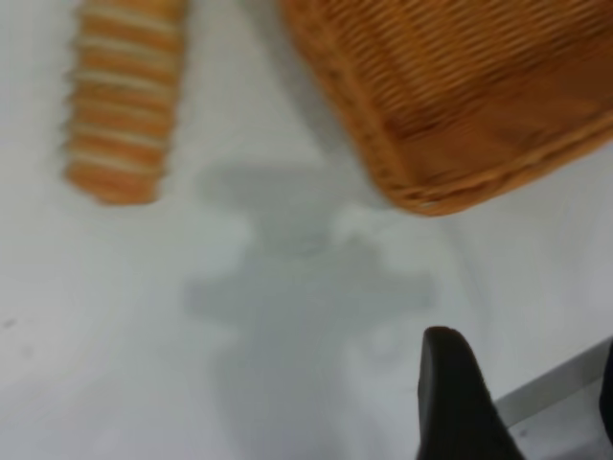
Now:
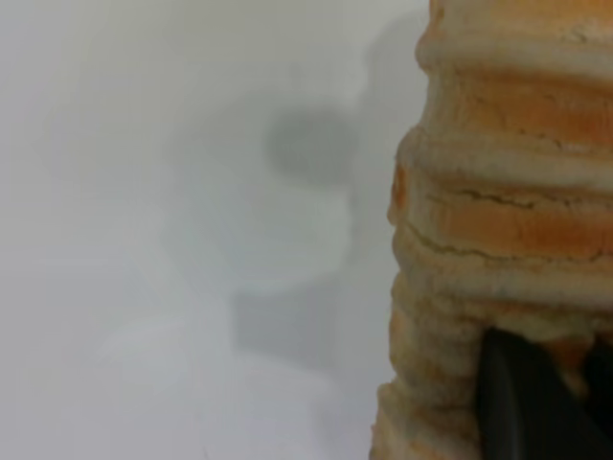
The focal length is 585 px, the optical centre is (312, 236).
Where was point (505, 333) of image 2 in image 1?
moved
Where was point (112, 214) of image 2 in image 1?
out of view
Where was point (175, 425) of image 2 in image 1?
out of view
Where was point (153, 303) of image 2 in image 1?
out of view
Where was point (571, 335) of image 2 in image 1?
moved
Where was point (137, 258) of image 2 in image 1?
out of view
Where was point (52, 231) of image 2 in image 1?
out of view
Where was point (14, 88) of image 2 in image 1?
out of view
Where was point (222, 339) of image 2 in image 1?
out of view
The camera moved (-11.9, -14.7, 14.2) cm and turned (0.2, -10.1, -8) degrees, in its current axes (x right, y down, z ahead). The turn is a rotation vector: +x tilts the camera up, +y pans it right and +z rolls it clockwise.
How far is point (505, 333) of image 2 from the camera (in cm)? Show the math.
Same point in image 1: it moved, so can't triangulate
Depth by eye: about 11.0 cm
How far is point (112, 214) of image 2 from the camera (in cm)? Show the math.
Same point in image 1: out of view, so can't triangulate
Depth by eye: about 26.3 cm
